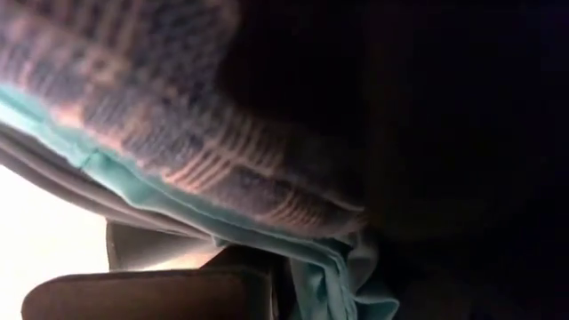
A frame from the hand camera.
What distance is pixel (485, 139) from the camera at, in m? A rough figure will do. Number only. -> 0.08
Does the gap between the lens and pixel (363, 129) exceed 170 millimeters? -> no
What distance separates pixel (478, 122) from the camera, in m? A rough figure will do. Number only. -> 0.08
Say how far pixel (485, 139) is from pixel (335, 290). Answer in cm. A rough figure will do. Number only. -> 6
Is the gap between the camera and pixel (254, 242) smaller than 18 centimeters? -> yes
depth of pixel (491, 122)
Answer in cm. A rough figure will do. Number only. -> 8
